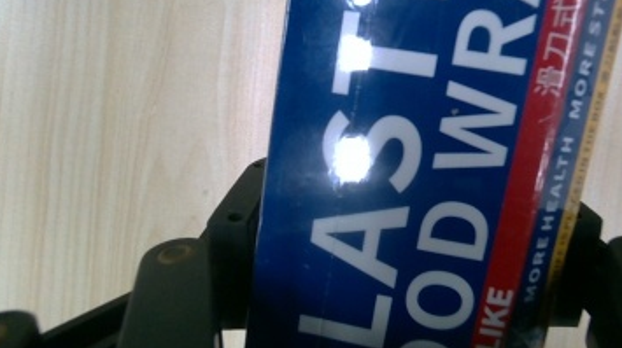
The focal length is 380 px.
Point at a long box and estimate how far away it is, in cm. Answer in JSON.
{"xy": [449, 42], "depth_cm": 5.3}
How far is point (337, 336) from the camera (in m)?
0.065
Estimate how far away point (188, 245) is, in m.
0.071
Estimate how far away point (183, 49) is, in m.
0.199
